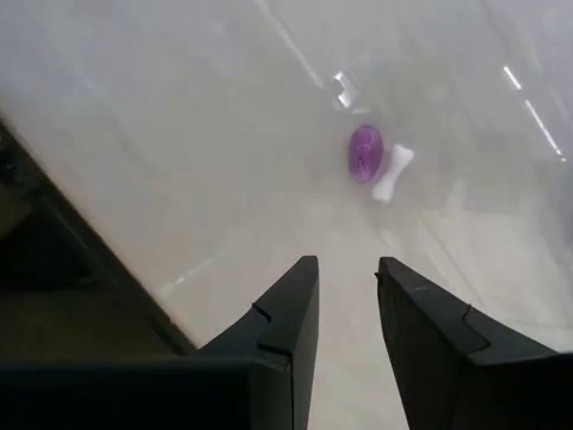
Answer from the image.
Checking: how far is pixel column 513, row 189 from pixel column 299, row 124?
A. 18.9 centimetres
B. 9.5 centimetres
C. 4.8 centimetres
B
How far from pixel column 162, row 229 is pixel column 487, row 271?
A. 15.9 centimetres
B. 10.7 centimetres
A
Distance of pixel column 338, row 183 from the lens?
A. 45.0 centimetres
B. 28.0 centimetres
C. 17.4 centimetres
C
Quick one: depth of pixel column 487, row 271?
A. 6.1 centimetres
B. 16.7 centimetres
C. 3.7 centimetres
D. 10.1 centimetres
B
How far apart are pixel column 338, row 183 and pixel column 270, row 213 in real space, point to point?
A. 3.6 centimetres
B. 2.5 centimetres
C. 1.8 centimetres
A
Pixel column 162, row 229 and pixel column 267, row 122: which is further from the camera?
A. pixel column 162, row 229
B. pixel column 267, row 122
A
